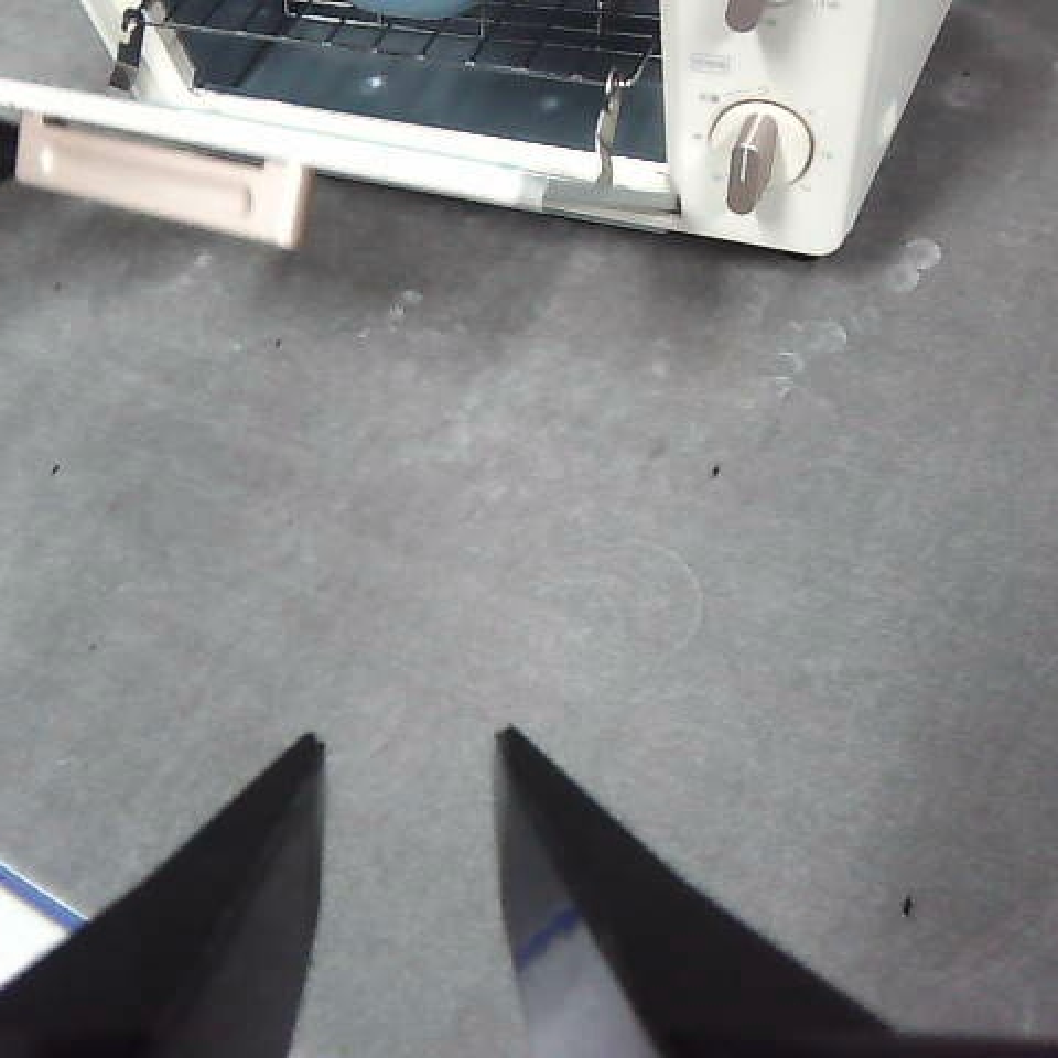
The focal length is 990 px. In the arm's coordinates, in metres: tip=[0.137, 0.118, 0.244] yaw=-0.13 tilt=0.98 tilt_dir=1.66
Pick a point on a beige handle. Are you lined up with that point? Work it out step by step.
Beige handle: at (247, 199)
Where the gripper would land, going straight down: (626, 1013)
Offset right in the picture ≈ -0.103 m
Offset up in the picture ≈ 0.276 m
Picture right, in the arm's axes = (cos(yaw), sin(yaw)) = (cos(-0.13), sin(-0.13)) = (0.992, -0.130)
Picture up, in the arm's axes = (-sin(yaw), cos(yaw)) = (0.130, 0.992)
Move = offset right * picture right + offset up * picture up = -0.103 * (0.992, -0.130) + 0.276 * (0.130, 0.992) = (-0.066, 0.287) m
New position = tip + move = (0.137, 0.118) + (-0.066, 0.287) = (0.071, 0.405) m
Distance to move = sqrt((-0.066)^2 + 0.287^2) = 0.294 m
Lined up (within 0.02 m)? 0.294 >= 0.02, so no
